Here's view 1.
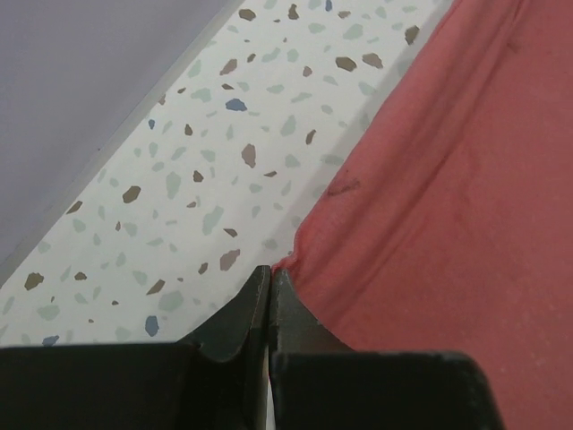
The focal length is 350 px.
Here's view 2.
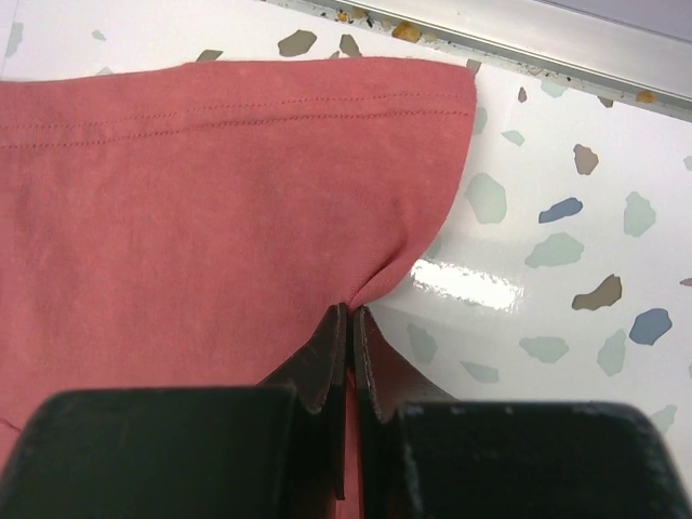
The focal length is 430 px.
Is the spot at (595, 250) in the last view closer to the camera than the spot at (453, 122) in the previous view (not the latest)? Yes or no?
yes
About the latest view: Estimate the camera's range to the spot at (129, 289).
15.0 cm
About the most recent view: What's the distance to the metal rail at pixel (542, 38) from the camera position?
14.8 cm
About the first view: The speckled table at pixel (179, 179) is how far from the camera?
30.6 cm
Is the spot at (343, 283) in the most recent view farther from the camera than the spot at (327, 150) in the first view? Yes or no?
no
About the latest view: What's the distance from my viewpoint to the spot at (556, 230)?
15.2 cm
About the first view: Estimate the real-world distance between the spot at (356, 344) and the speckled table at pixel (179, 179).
19.9 cm
